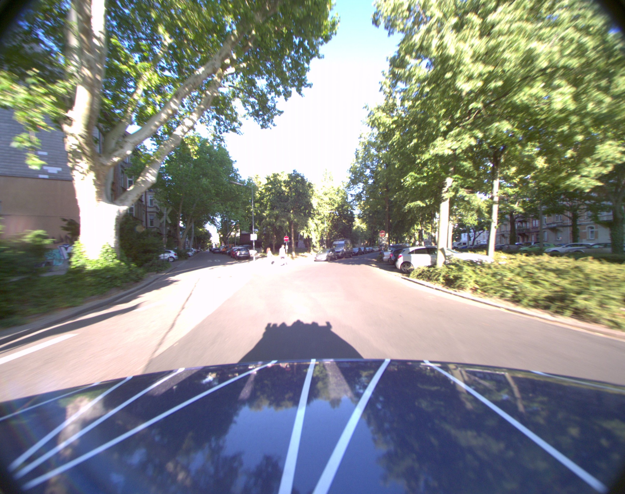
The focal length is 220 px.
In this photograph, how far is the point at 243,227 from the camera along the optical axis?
55404mm

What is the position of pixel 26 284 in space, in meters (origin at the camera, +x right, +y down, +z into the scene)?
(-6.32, 0.77, 4.84)

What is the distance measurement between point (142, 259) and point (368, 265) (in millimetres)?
15118

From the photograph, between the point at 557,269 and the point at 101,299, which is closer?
the point at 557,269

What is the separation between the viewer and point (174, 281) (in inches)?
439

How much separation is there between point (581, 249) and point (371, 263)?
57.5 feet

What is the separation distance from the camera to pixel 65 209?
21.2m

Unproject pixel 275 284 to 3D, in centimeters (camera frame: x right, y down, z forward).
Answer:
(-164, 154, 953)

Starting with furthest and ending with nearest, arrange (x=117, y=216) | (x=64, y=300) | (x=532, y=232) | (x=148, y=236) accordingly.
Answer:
(x=532, y=232) > (x=148, y=236) > (x=117, y=216) > (x=64, y=300)

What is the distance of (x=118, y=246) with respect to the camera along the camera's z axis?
896cm

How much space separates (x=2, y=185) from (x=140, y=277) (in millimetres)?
22770

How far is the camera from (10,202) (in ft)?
64.4

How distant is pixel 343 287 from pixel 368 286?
968mm

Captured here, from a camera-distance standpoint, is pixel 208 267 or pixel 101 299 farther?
pixel 208 267

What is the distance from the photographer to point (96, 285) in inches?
289

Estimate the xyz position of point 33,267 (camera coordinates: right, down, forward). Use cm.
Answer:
(-627, 40, 492)

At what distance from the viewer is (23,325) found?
4685mm

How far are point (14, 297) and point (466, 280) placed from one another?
11.3 metres

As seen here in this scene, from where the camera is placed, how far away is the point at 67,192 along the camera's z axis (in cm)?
2124

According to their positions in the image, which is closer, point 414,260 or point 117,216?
point 117,216

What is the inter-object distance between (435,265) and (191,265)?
2073 cm

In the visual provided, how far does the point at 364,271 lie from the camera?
1327 cm

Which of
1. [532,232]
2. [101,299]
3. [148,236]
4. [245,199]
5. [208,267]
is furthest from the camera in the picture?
[532,232]
